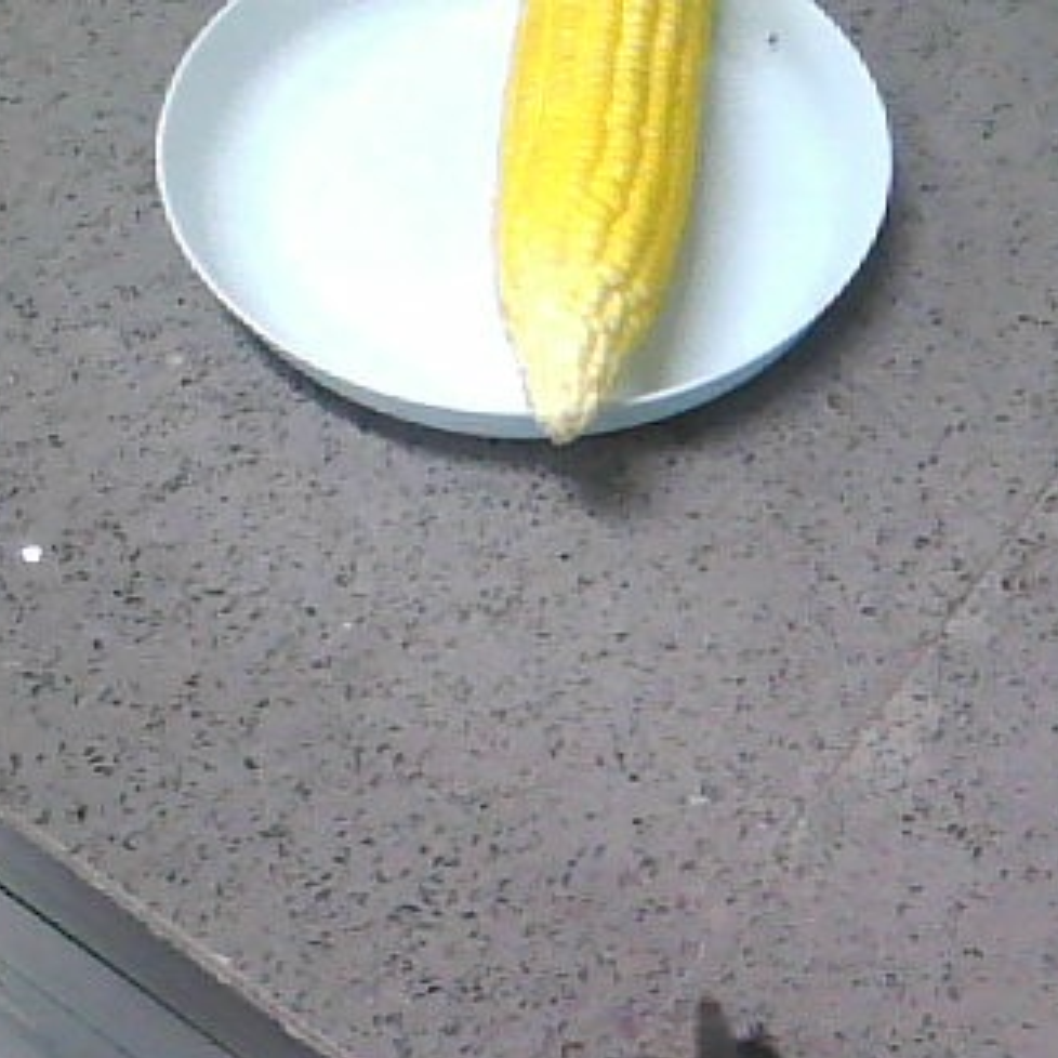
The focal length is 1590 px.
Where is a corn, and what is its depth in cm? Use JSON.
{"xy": [608, 73], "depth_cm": 37.2}
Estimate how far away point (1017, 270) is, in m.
0.419
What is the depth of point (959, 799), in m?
0.342
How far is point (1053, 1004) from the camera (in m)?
0.321
